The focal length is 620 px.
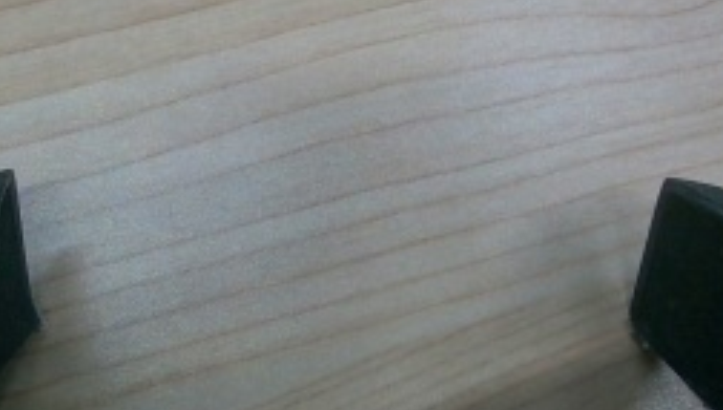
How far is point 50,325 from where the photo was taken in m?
0.094

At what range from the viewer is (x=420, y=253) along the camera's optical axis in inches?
4.20

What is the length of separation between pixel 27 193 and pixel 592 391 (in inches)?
3.84

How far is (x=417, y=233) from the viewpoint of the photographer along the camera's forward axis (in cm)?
10.8

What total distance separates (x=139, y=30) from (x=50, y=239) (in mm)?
44

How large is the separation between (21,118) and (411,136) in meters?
0.071

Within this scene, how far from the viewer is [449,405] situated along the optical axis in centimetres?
9.9

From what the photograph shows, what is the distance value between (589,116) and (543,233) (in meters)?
0.026

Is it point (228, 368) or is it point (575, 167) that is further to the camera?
point (575, 167)

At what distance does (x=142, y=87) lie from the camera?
0.111 meters

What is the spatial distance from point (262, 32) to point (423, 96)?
3.3 centimetres

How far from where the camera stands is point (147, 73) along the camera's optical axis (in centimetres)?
11.2

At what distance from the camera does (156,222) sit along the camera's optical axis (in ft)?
0.335

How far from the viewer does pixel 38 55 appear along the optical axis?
11.0 cm

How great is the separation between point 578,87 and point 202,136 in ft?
0.232

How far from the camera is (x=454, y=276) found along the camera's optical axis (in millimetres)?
106

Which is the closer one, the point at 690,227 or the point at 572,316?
the point at 690,227

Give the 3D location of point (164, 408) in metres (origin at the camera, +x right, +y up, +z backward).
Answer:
(-0.030, -0.031, -0.092)

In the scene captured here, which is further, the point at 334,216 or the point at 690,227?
the point at 334,216

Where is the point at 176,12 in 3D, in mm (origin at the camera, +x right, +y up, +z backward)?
(-36, 38, -117)

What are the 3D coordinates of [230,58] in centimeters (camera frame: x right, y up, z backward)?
(-2.5, 2.8, -11.5)
